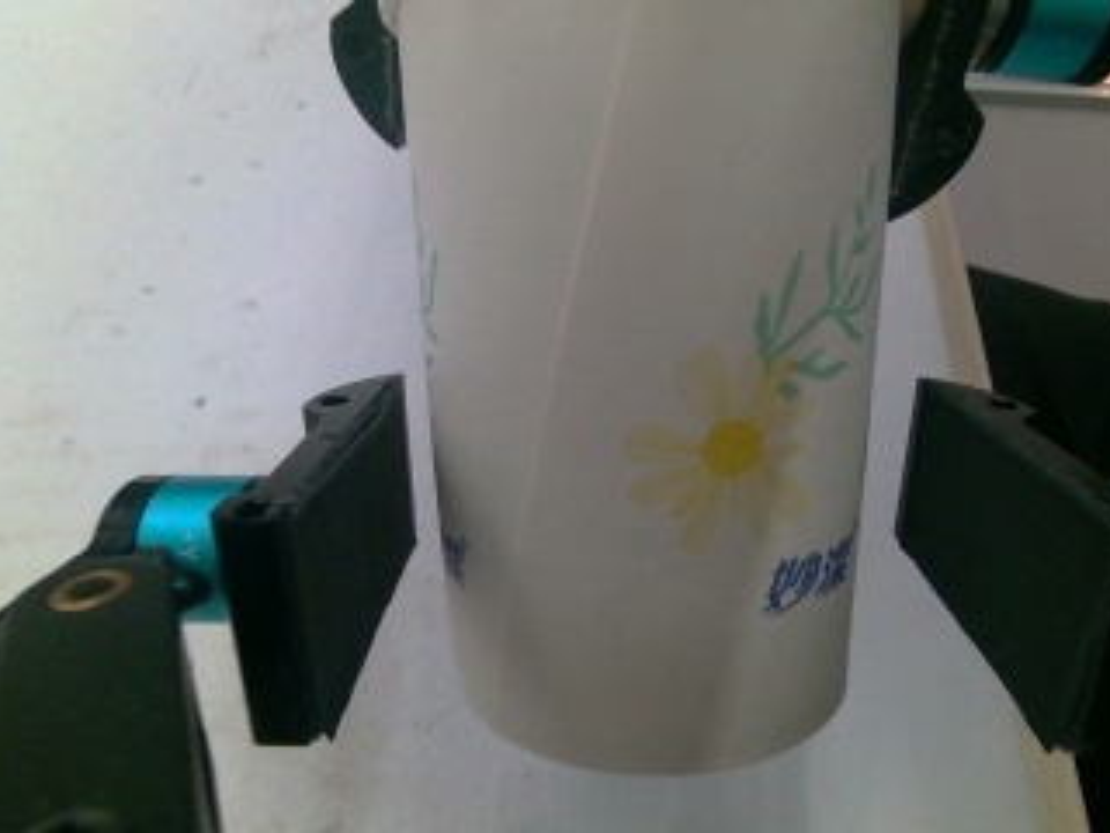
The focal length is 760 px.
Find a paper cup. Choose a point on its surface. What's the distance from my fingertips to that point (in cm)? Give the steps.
Where the fingertips would meet: pixel (654, 466), depth: about 11.4 cm
Paper cup: pixel (653, 137), depth: about 6.1 cm
Forward = object depth - fingertip depth = 6.1 - 11.4 = -5.3 cm
Right of the fingertips: about -0.4 cm
Down from the fingertips: about -3.0 cm
Straight-line distance = sqrt(forward^2 + right^2 + down^2) = sqrt((-5.3)^2 + (-0.4)^2 + (-3.0)^2) = 6.1 cm
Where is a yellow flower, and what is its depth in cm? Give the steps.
Pixel: (719, 477)
Edge pixels: (711, 351), (718, 521)
Apparent size = sqrt((718 - 711)^2 + (521 - 351)^2) = 170 px
Actual size: about 1.6 cm
Distance = focal length * actual size / apparent size = 760 * 1.6 / 170 = 7.2 cm
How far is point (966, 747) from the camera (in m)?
0.15
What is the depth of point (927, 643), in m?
0.16
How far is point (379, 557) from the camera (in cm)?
8.8
